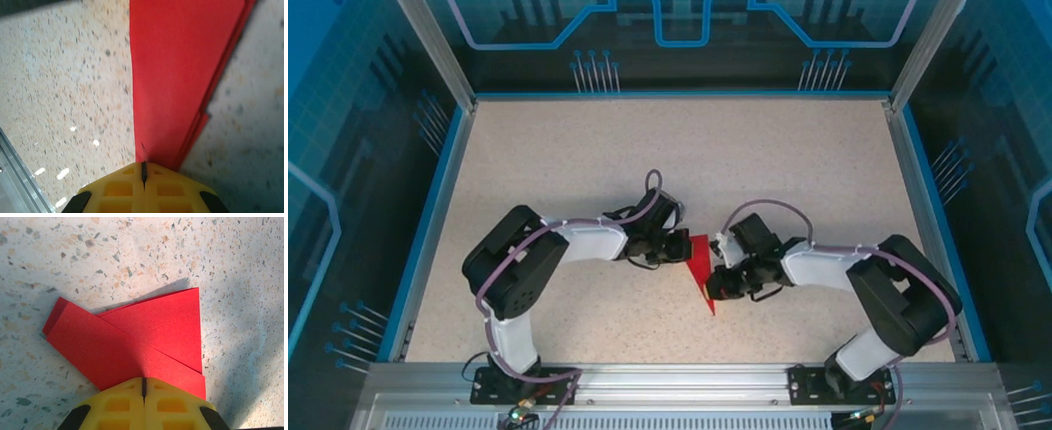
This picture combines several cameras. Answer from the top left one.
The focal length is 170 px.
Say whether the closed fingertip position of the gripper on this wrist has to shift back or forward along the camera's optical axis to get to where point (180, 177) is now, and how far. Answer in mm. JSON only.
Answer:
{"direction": "back", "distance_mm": 19}

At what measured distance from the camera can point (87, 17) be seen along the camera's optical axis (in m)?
0.103

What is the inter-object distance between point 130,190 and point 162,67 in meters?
0.053

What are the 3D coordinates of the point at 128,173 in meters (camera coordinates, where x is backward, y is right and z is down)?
(-0.079, -0.006, 0.030)

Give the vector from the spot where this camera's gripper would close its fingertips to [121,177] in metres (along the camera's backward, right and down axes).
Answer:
(0.018, -0.011, -0.005)

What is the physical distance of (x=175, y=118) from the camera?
7.6cm

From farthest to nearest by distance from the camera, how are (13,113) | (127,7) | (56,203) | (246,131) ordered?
(13,113) → (56,203) → (127,7) → (246,131)

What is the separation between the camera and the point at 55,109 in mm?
148

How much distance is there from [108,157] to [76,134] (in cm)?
3.6

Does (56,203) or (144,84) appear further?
(56,203)

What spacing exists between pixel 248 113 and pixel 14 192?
35.7 centimetres

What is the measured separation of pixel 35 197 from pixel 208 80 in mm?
262

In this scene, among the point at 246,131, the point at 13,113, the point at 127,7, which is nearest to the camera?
the point at 246,131

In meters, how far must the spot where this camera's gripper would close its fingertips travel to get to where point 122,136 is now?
0.025

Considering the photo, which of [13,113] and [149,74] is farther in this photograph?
[13,113]

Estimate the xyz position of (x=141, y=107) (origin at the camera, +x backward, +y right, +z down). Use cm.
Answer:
(-8.7, -0.1, 0.0)

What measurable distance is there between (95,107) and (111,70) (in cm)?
2.9

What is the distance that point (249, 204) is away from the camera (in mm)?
67

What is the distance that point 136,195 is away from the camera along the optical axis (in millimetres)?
62

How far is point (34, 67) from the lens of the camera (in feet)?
0.523

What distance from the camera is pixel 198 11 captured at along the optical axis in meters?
0.061

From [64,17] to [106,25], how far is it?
0.044m

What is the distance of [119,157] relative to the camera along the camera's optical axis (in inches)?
4.27

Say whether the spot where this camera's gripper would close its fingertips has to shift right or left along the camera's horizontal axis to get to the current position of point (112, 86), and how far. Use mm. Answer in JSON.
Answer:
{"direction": "left", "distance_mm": 19}

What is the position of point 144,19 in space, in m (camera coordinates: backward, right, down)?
(-0.075, 0.001, -0.039)

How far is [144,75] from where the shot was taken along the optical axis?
0.266 feet
